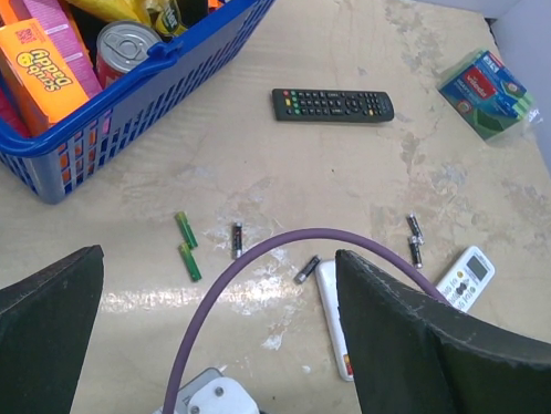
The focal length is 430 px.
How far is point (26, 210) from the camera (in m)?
0.442
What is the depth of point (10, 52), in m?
0.355
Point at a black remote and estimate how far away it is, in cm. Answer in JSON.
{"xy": [332, 104], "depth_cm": 60.6}
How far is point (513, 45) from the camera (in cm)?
84.8
